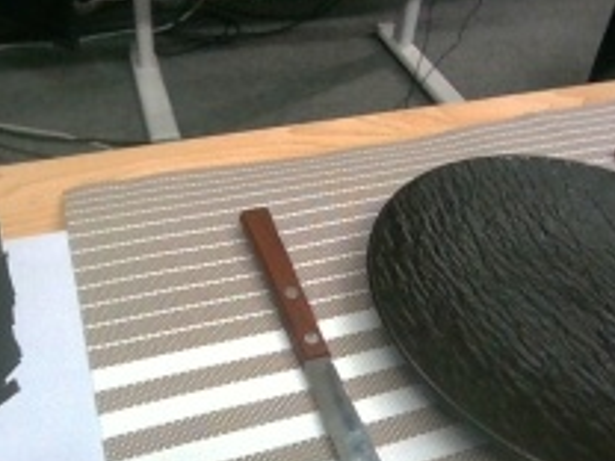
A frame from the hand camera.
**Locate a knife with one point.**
column 311, row 356

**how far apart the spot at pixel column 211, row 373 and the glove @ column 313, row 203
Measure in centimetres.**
This image doesn't seem to have a glove in it.

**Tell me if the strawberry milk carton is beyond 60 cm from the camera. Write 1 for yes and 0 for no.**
No strawberry milk carton in view, so I can't say.

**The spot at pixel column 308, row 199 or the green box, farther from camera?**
I don't see a green box.

